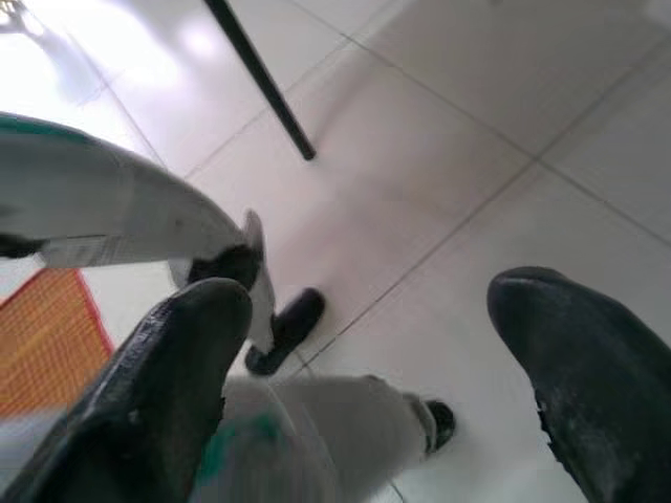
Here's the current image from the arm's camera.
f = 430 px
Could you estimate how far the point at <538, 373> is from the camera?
0.086 meters
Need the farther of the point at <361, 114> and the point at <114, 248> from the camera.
The point at <361, 114>
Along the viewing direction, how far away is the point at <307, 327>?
0.774 meters
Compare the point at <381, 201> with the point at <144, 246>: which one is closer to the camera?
The point at <144, 246>
